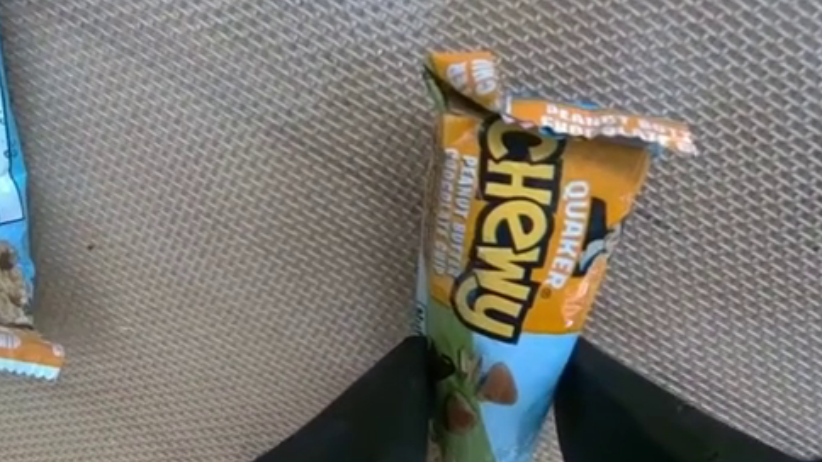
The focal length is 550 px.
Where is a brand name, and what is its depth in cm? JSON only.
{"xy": [495, 287], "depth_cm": 8.5}
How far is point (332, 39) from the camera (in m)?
0.095
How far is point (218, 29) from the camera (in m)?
0.096
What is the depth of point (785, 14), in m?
0.085
